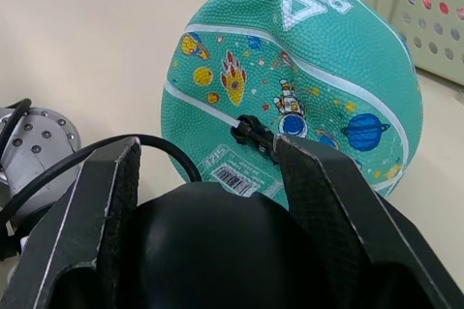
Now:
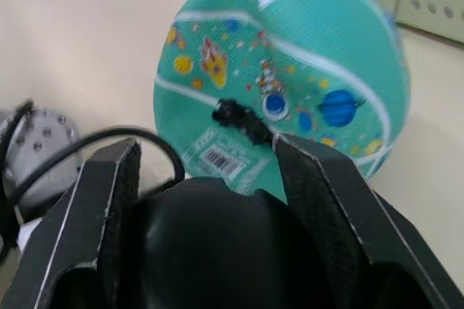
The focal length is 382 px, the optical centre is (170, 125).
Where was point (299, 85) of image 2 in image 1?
[323, 108]
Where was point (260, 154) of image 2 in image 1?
[275, 175]
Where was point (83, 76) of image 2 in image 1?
[76, 82]
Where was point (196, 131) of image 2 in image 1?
[206, 147]
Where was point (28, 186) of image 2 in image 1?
[35, 196]
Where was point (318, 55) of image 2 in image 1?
[344, 78]
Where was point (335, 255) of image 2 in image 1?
on the gripper
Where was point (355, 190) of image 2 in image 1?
on the gripper
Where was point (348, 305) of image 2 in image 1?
on the gripper
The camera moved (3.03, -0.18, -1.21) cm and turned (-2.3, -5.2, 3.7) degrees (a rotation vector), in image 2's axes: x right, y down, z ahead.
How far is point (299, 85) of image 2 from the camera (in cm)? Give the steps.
In image 1: (323, 108)
Lens distortion: small
With the camera's turn undone = (323, 108) rotated by (2.3, 5.2, -3.7) degrees = (363, 80)
Disparity in x = 363 - 299 = 64 px
Pixels from centre = 363 - 170 = 193 px
Depth = (focal length × move right - pixels from centre × move ahead) / disparity = (382 × 3.03 - 193 × (-1.21)) / 64 = (1157.46 - (-233.53)) / 64 = 1390.99 / 64 = 21.7 cm
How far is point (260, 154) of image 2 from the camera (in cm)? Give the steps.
In image 1: (275, 175)
Lens distortion: small
With the camera's turn undone = (275, 175) rotated by (2.3, 5.2, -3.7) degrees = (315, 153)
Disparity in x = 315 - 260 = 55 px
Pixels from centre = 315 - 170 = 145 px
Depth = (focal length × move right - pixels from centre × move ahead) / disparity = (382 × 3.03 - 145 × (-1.21)) / 55 = (1157.46 - (-175.45)) / 55 = 1332.91 / 55 = 24.2 cm
